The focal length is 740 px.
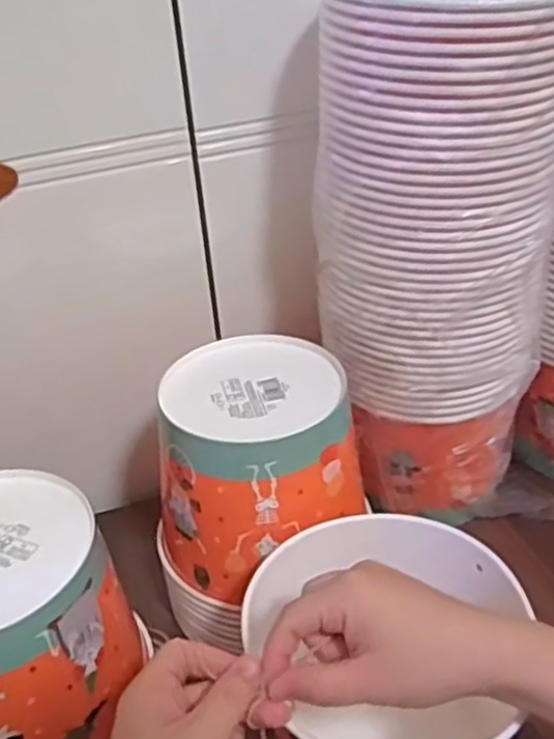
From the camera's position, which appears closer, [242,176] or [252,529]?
[252,529]

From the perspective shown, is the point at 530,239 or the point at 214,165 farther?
the point at 214,165

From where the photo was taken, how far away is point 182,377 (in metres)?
0.54

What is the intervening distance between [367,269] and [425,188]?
82 mm

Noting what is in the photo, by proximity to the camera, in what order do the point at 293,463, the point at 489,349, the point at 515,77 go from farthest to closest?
1. the point at 489,349
2. the point at 293,463
3. the point at 515,77

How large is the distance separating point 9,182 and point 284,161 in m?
0.21

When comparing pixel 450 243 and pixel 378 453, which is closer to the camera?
pixel 450 243

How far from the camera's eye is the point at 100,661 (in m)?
0.44

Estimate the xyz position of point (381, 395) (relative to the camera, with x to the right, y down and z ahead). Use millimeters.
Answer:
(80, 19, 570)

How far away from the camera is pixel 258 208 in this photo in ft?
2.00

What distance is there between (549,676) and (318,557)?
174 mm

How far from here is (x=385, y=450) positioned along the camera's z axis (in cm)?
60.8

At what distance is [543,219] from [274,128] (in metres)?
0.22

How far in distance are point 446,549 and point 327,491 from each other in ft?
0.28

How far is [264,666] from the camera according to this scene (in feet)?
1.23

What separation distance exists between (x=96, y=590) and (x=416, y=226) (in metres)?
0.30

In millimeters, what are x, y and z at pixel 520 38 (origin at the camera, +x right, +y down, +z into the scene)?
(135, -183, 406)

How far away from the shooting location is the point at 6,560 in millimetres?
437

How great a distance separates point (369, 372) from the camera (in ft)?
1.86

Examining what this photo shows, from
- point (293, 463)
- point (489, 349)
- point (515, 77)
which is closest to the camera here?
point (515, 77)

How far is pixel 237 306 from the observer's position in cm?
64.7

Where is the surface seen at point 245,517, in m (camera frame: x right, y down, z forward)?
(-0.020, 0.097, 0.490)

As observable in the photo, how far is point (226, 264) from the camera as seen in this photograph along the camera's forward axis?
2.070 ft
